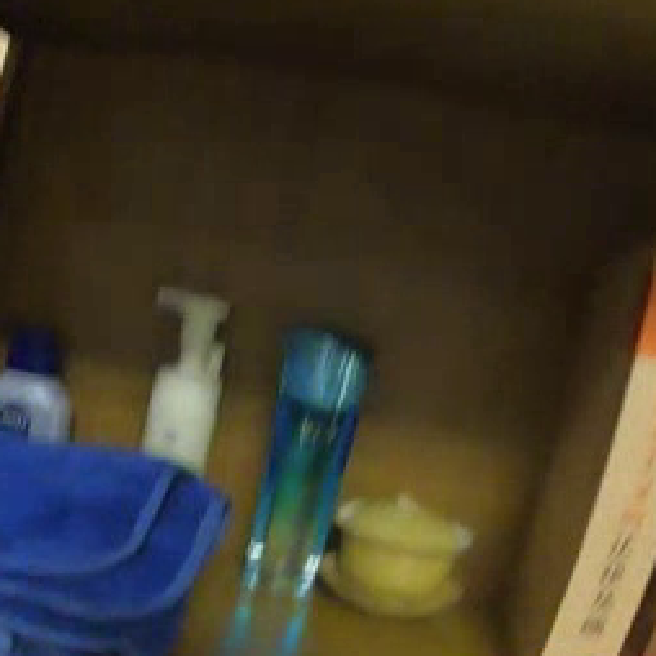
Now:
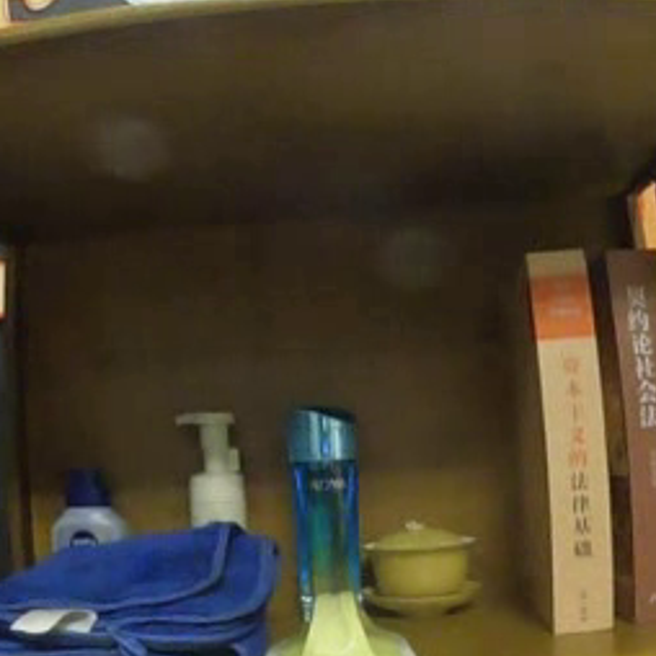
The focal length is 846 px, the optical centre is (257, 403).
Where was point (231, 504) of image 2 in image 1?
[196, 419]
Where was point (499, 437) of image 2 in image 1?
[543, 424]
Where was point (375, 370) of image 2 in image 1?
[420, 301]
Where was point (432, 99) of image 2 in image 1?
out of view
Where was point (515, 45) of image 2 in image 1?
out of view
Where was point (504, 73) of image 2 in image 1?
out of view
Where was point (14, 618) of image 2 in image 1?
out of view
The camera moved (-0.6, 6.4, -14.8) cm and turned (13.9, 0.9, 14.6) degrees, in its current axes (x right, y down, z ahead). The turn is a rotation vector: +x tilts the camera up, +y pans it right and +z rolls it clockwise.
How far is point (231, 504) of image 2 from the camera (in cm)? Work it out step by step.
Same point in image 1: (196, 419)
Lens distortion: too large to triangulate
Estimated depth ≈ 67.7 cm
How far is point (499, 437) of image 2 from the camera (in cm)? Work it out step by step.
Same point in image 1: (543, 424)
Lens distortion: too large to triangulate
Estimated depth ≈ 69.1 cm
